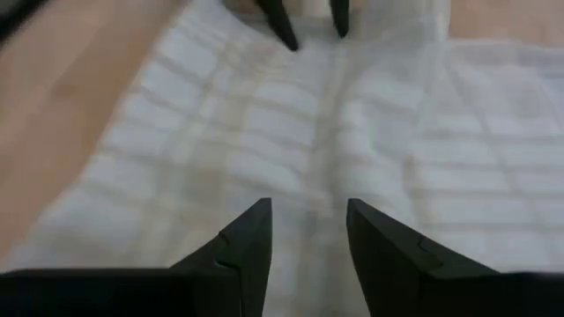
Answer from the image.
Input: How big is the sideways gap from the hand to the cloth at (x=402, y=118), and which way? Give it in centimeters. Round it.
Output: right 6
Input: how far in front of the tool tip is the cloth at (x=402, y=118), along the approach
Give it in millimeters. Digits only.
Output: 75
